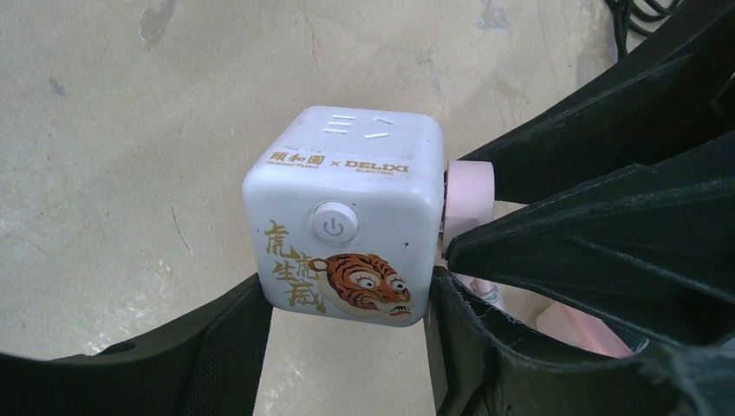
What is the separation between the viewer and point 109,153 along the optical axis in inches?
8.15

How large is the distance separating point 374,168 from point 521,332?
0.055 metres

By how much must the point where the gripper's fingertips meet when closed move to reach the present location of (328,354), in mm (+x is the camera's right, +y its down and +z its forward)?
(-22, 71, 98)

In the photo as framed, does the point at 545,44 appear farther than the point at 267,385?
Yes

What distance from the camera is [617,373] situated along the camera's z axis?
4.4cm

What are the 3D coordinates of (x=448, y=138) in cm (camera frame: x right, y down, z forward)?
(5.7, -5.5, 28.2)

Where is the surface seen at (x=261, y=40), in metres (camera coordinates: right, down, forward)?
(-0.072, -0.109, 0.237)

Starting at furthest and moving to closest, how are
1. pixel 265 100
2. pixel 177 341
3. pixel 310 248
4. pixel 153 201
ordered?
pixel 265 100, pixel 153 201, pixel 310 248, pixel 177 341

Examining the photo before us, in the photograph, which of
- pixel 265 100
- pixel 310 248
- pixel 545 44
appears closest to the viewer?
pixel 310 248

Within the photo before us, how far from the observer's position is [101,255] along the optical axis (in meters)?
0.204

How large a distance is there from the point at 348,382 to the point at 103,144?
0.209 metres

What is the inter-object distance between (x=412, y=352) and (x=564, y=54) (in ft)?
0.931

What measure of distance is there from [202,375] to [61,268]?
181mm

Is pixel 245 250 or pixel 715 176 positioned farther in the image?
pixel 245 250

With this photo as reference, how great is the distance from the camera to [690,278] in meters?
0.101

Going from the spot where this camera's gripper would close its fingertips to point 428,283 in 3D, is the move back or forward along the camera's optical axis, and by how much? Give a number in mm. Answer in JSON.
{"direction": "back", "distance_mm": 32}

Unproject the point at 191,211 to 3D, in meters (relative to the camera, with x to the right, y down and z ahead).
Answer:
(-0.108, 0.000, 0.221)

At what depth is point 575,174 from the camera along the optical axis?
0.137 m

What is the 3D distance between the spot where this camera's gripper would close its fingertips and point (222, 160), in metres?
0.128

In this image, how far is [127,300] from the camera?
208mm

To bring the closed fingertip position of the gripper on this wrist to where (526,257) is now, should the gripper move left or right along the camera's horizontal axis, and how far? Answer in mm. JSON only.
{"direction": "right", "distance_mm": 55}

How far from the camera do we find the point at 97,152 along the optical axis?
20.5 cm

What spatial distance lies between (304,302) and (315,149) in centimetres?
5.0

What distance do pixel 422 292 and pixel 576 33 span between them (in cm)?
32.9

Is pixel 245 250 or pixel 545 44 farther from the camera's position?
pixel 545 44

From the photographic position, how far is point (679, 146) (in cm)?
12.6

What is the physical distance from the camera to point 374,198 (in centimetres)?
9.9
